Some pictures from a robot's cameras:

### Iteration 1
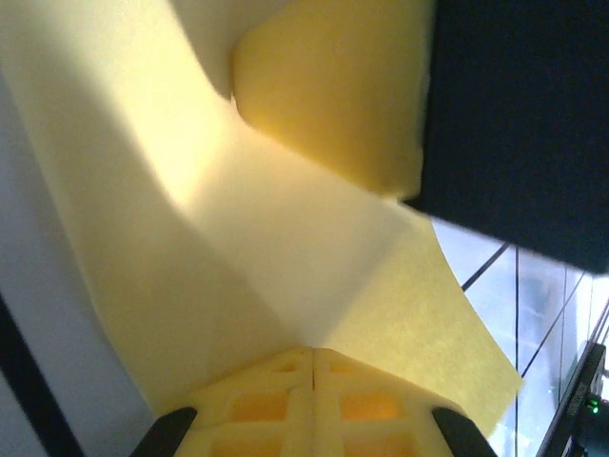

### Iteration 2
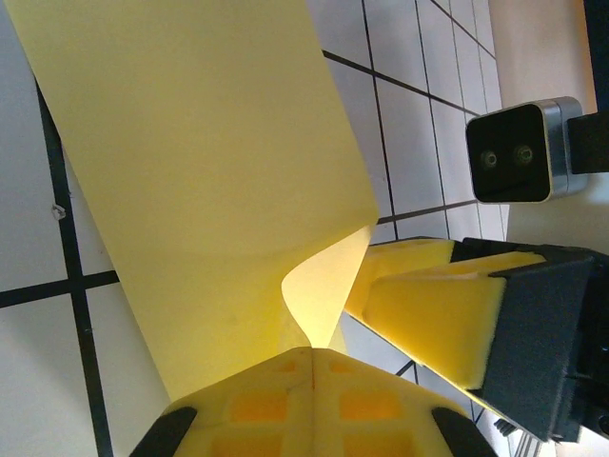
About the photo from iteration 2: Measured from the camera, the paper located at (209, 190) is 14.2 centimeters away.
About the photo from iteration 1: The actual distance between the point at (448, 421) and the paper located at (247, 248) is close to 4.9 centimeters.
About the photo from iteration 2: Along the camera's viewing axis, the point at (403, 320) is 11.7 centimeters out.
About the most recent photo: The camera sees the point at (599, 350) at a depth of 12.5 centimeters.
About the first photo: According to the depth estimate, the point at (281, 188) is 8.4 centimeters from the camera.
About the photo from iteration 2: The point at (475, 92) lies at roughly 45.0 centimeters from the camera.
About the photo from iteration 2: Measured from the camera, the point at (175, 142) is 13.4 centimeters away.
